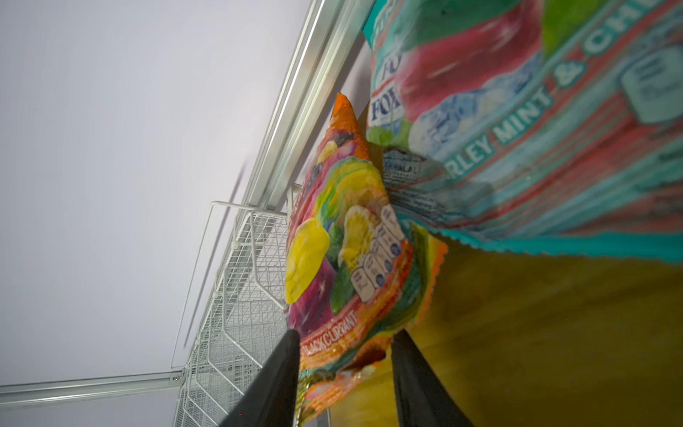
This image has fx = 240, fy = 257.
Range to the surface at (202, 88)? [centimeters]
18.5 cm, roughly.

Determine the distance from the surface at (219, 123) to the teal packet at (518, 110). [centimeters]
Approximately 21.7 cm.

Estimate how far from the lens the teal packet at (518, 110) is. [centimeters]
It's about 6.1 cm away.

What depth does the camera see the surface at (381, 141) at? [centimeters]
Looks like 10.1 cm.

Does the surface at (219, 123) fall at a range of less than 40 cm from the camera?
Yep.

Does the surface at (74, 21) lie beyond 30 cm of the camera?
Nope.

